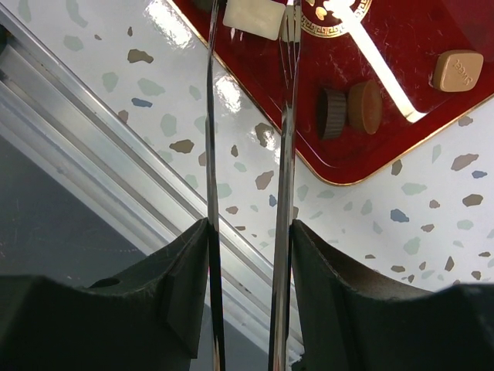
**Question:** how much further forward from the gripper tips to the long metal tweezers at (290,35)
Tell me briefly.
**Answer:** Still 130 millimetres.

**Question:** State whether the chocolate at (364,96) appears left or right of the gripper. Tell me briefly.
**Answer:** right

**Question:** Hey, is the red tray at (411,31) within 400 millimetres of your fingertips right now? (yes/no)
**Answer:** yes

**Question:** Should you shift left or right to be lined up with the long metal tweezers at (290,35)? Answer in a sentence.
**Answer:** The answer is right.

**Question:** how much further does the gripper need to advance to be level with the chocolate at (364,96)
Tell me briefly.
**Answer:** 95 millimetres from the fingertips.

